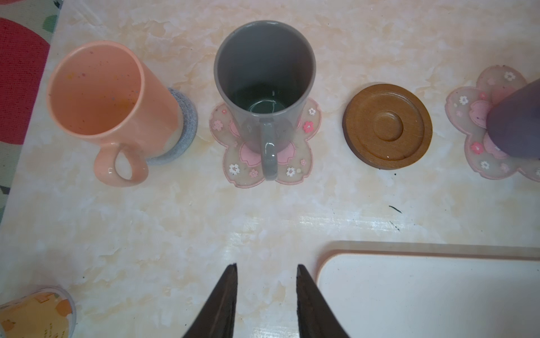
estimated width of the brown disc: 4.4 in.
distance from camera to the blue-grey coaster: 9.9 in.
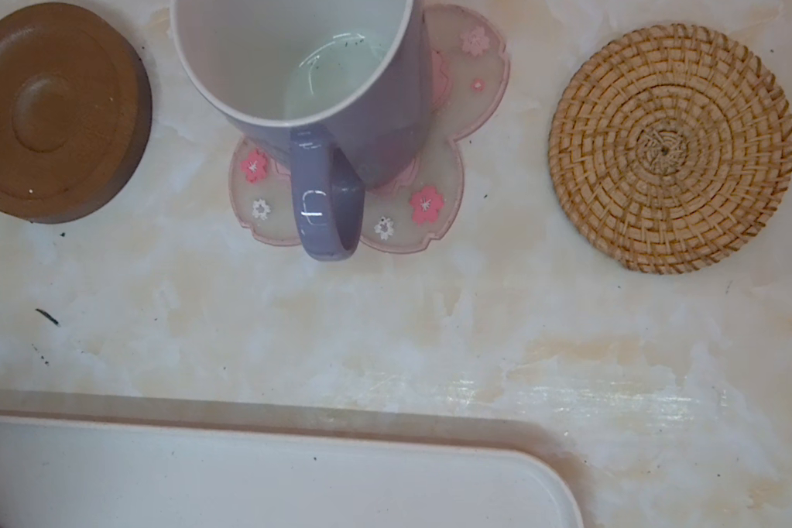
estimated width of the rattan coaster at (672,124): 4.3 in.
distance from camera to the translucent pink flower coaster at (414,204): 10.1 in.
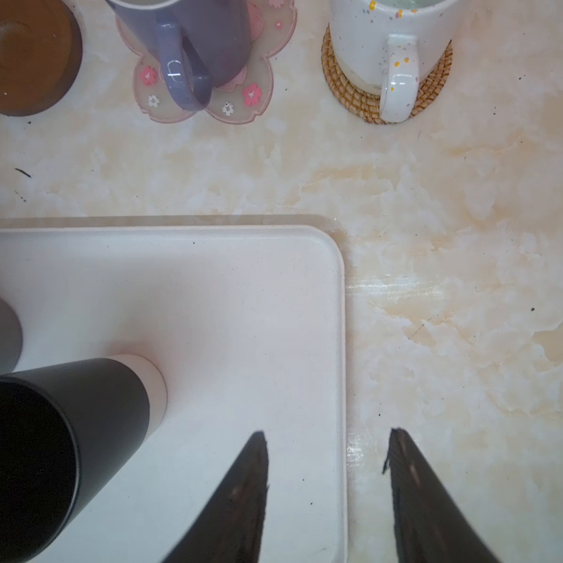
estimated width of the handle at (403,71): 0.8 in.
distance from camera to the rattan coaster: 10.3 in.
